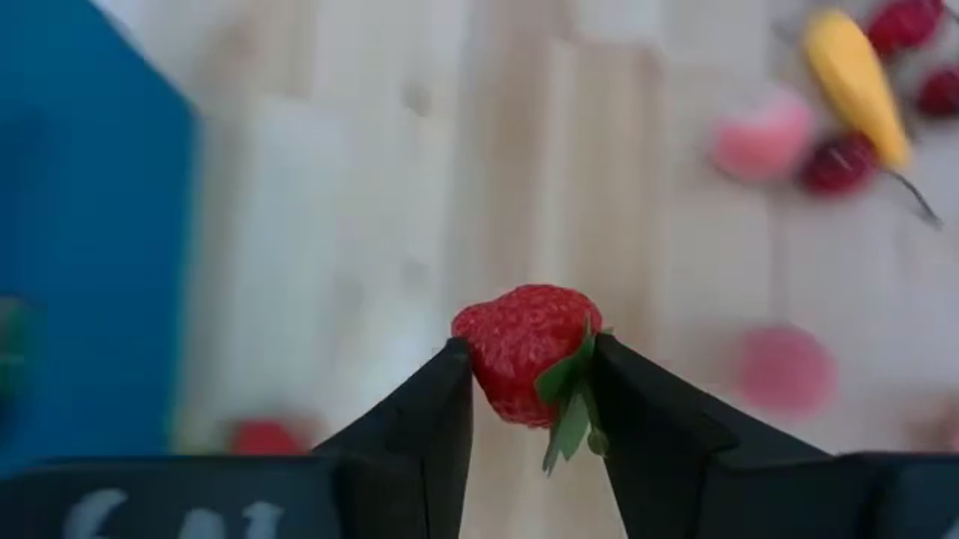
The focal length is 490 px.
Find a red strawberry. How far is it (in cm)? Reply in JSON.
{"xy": [520, 330], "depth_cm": 10.0}
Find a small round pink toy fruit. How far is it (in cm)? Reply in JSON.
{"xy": [787, 366], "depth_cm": 15.4}
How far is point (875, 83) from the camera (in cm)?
17.2
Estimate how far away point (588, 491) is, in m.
0.174
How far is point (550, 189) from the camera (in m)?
0.194
